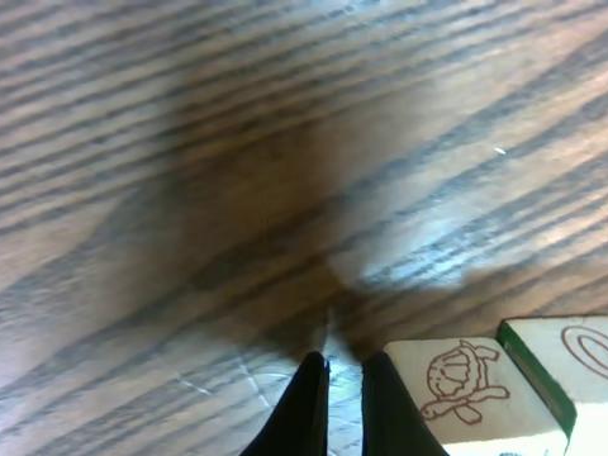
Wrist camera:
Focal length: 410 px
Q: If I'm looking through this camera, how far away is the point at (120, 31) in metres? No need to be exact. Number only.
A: 0.07
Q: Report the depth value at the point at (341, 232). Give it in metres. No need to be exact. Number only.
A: 0.09
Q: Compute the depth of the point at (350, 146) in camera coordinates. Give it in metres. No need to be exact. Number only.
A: 0.08
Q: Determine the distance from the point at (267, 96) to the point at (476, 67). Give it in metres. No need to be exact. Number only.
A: 0.04
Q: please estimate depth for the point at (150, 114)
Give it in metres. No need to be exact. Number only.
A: 0.08
